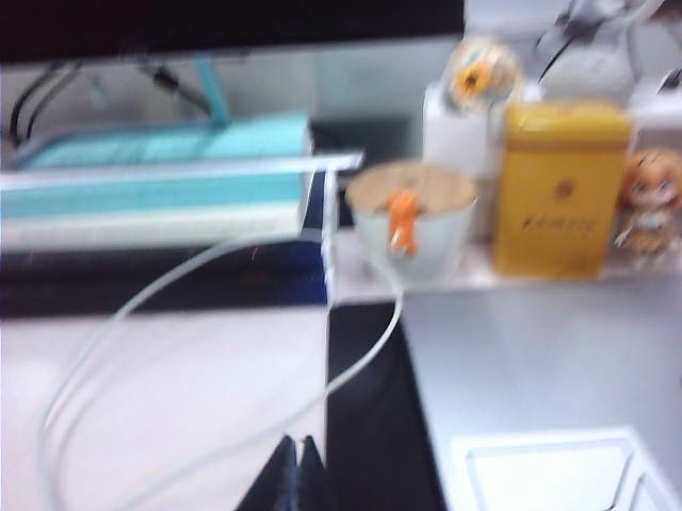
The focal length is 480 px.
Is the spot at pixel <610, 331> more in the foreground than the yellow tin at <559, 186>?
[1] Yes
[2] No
1
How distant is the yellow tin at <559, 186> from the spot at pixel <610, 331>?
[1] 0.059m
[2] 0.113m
2
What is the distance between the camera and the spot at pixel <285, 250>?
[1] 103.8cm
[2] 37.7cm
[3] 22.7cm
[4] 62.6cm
2
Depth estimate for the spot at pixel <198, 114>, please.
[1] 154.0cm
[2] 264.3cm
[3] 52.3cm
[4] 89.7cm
3
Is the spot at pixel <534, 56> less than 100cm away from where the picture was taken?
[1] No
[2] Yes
2
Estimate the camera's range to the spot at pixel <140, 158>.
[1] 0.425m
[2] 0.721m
1
